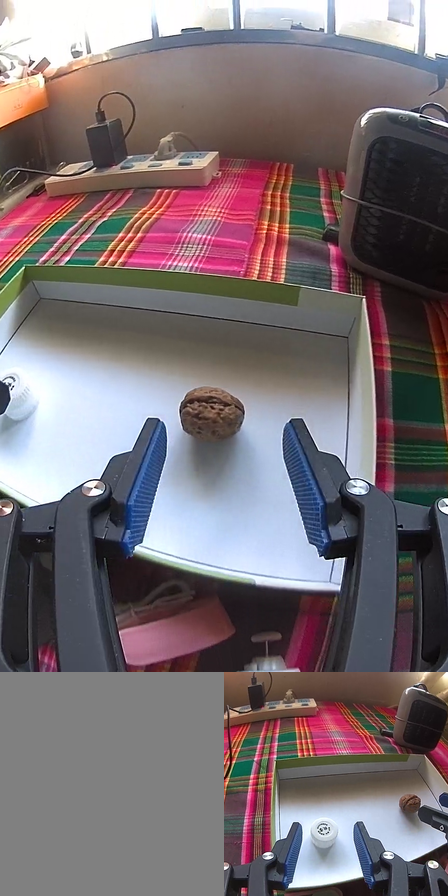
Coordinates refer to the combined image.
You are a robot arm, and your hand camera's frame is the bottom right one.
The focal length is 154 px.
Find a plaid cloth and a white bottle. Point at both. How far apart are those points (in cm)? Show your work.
Plaid cloth: pixel (247, 757), depth ≈ 23.3 cm
White bottle: pixel (324, 835), depth ≈ 13.8 cm
Offset across the image ≈ 16.4 cm
Depth offset = 23.3 - 13.8 = 9.5 cm
Distance = √(offset across the image² + depth offset²) = √(16.4² + 9.5²) = 19.0 cm
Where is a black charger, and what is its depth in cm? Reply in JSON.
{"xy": [257, 695], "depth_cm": 29.6}
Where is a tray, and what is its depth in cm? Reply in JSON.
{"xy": [344, 763], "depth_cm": 20.5}
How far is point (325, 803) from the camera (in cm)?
18.4
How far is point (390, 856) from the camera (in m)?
0.075
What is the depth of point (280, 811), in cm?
17.1
